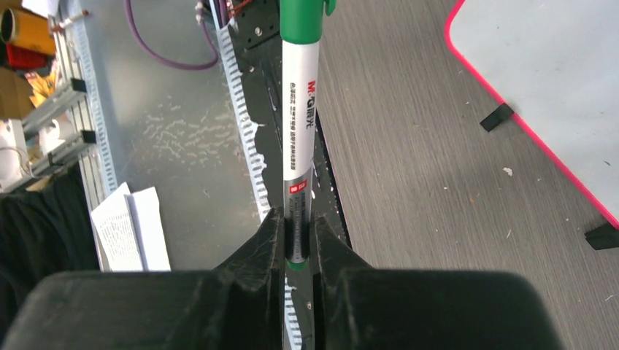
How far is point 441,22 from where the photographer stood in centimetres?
34.6

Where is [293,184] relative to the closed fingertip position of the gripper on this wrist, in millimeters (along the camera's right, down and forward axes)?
(-2, -16, -36)

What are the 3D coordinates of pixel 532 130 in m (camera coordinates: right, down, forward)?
(0.209, -0.045, 0.288)

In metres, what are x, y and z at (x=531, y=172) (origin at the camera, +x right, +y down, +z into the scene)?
(0.227, -0.007, 0.314)

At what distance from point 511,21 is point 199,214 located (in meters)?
0.486

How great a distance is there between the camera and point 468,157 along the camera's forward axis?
0.341 metres

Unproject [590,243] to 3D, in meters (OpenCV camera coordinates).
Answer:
(0.256, 0.058, 0.280)

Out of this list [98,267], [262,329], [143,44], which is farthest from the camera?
[98,267]

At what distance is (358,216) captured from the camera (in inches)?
15.91

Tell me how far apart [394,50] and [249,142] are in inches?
9.35

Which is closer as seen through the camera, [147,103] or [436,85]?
[436,85]

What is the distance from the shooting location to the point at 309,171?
113mm

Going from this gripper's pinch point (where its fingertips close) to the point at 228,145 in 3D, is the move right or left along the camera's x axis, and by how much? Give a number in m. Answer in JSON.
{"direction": "left", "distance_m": 0.119}

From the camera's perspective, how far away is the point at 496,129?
1.071 feet

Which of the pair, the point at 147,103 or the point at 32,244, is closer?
the point at 147,103

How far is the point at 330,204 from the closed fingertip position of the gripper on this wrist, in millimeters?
276

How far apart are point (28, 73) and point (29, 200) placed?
1814 millimetres

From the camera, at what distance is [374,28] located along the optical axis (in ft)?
1.250

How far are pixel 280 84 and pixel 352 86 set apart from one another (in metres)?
0.108

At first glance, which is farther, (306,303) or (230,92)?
(230,92)

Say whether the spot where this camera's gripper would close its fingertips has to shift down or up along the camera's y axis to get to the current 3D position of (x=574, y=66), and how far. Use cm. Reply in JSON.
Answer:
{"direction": "up", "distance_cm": 10.3}

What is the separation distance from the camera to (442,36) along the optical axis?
1.134 feet

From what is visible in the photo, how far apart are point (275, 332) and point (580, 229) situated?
34.5 cm

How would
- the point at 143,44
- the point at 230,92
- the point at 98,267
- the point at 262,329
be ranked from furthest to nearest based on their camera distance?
1. the point at 98,267
2. the point at 143,44
3. the point at 230,92
4. the point at 262,329

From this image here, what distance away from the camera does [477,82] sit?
0.332m

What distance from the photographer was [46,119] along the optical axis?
28.51 inches

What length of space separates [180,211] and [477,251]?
461mm
